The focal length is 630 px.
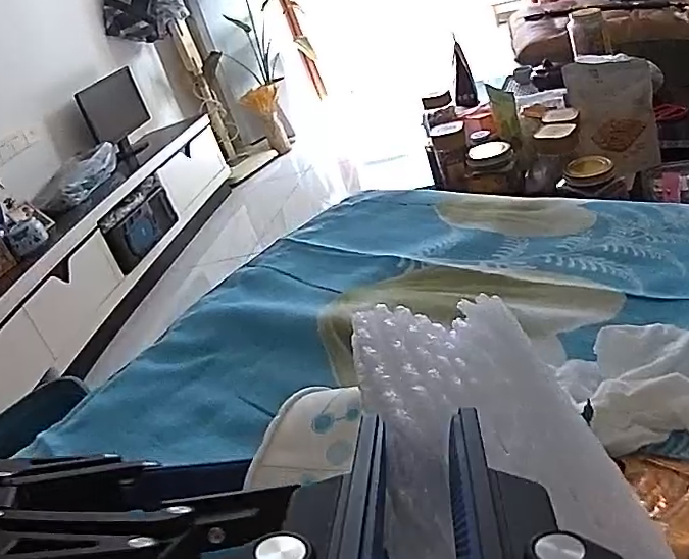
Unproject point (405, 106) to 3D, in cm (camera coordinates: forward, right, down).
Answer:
(344.6, 33.5, -97.7)

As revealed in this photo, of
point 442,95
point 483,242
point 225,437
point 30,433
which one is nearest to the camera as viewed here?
point 225,437

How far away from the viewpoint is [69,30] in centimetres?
263.3

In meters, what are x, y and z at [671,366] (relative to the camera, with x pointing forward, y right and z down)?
(0.226, 0.130, 0.035)

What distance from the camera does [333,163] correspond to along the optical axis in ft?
9.97

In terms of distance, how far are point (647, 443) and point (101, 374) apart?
6.592 ft

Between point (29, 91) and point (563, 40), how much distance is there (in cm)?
215.6

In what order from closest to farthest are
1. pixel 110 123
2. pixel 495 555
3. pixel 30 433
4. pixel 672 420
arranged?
pixel 495 555, pixel 672 420, pixel 30 433, pixel 110 123

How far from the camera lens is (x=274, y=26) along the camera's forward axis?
354.8cm

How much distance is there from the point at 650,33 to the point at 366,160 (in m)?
1.42

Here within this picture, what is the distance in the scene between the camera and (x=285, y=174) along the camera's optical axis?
3.12m

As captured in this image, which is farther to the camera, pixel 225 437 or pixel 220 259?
pixel 220 259

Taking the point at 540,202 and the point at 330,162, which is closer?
the point at 540,202

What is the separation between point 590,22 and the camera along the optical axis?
1.63 meters

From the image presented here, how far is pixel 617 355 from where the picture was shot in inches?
9.77

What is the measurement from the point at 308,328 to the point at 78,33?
2920mm

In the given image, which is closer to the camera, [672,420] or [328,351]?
[672,420]

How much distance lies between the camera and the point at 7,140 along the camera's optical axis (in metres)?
2.24

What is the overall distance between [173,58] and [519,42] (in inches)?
76.91

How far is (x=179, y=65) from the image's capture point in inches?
129.25

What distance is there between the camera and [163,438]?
1.074ft

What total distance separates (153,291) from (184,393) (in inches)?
84.60

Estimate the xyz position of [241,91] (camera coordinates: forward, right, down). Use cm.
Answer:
(341.6, -59.7, -105.8)
